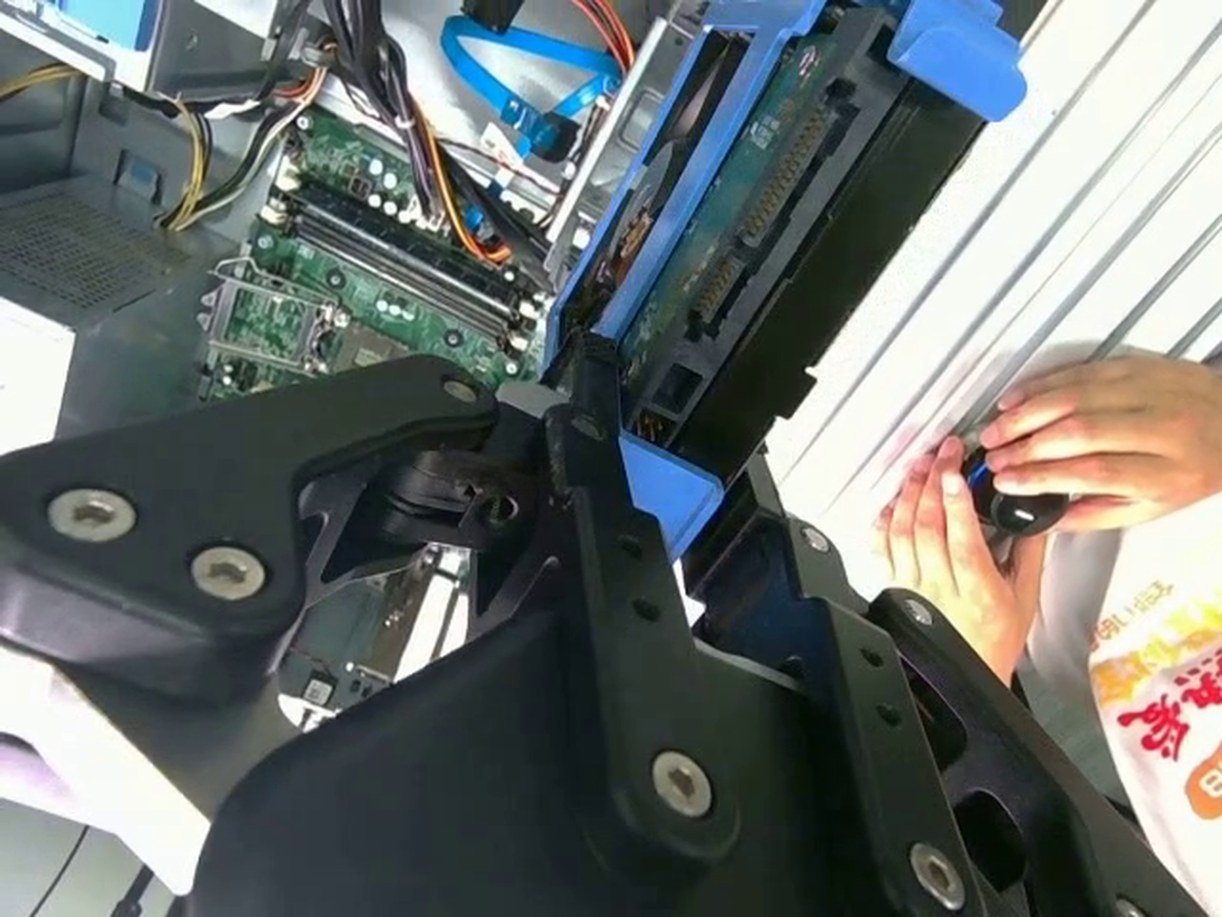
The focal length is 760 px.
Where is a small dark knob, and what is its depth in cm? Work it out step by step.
Pixel: (1012, 514)
Edge pixels: (964, 474), (1052, 524)
Apparent size = sqrt((1052 - 964)**2 + (524 - 474)**2) = 101 px
True size ~ 5.9 cm
Depth = focal length * true size / apparent size = 760 * 5.9 / 101 = 44.4 cm
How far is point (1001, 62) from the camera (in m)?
0.097
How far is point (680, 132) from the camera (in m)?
0.167
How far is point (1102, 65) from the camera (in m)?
0.392
